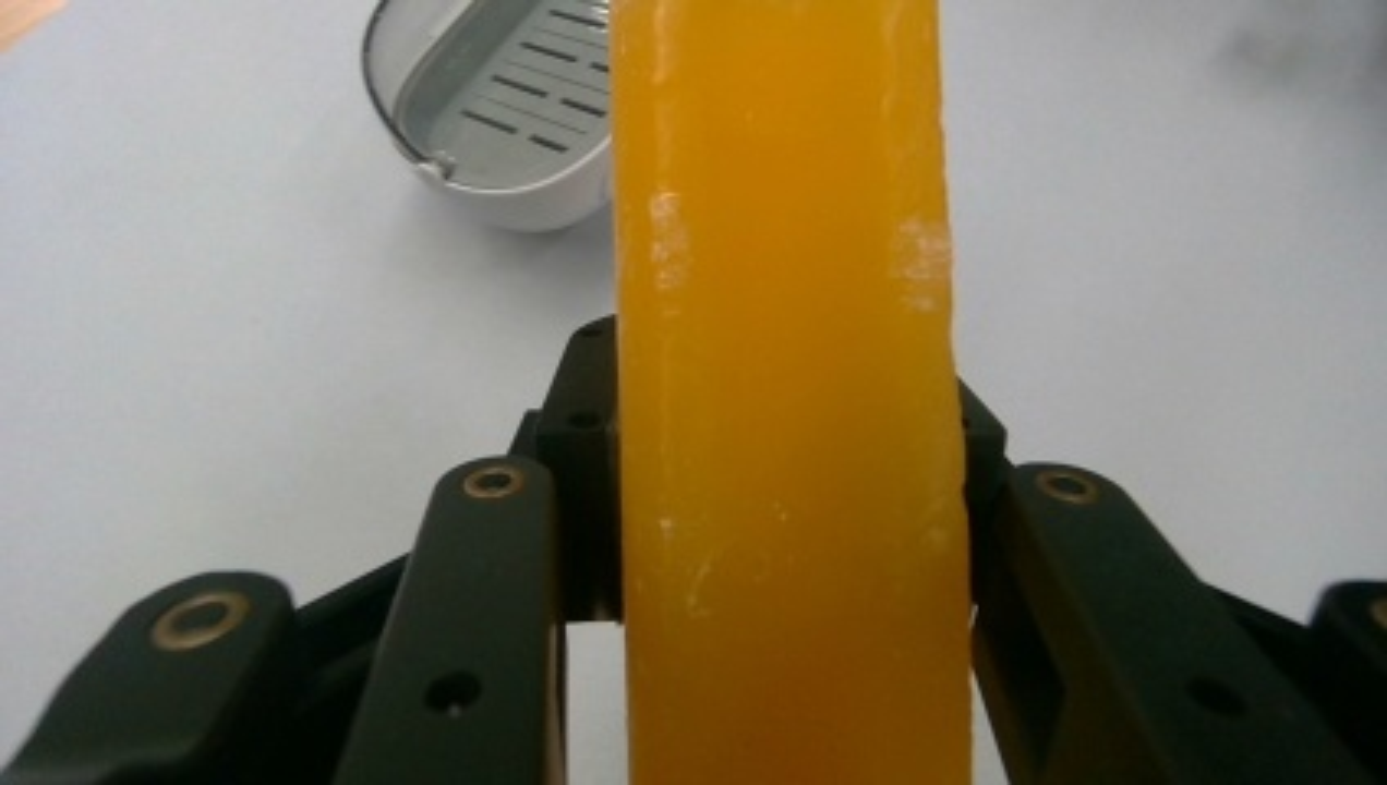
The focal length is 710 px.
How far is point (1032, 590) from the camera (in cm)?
6.8
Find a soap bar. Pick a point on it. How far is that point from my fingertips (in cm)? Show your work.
Where the fingertips would meet: pixel (725, 362), depth: about 10.8 cm
Soap bar: pixel (796, 528), depth: about 7.2 cm
Ahead = object depth - fingertip depth = 7.2 - 10.8 = -3.6 cm
Right of the fingertips: about 0.6 cm
Down from the fingertips: about 1.8 cm
Distance = sqrt(ahead^2 + right^2 + down^2) = sqrt((-3.6)^2 + 0.6^2 + 1.8^2) = 4.1 cm
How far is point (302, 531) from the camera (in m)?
0.222
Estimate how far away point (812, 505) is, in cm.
7.2
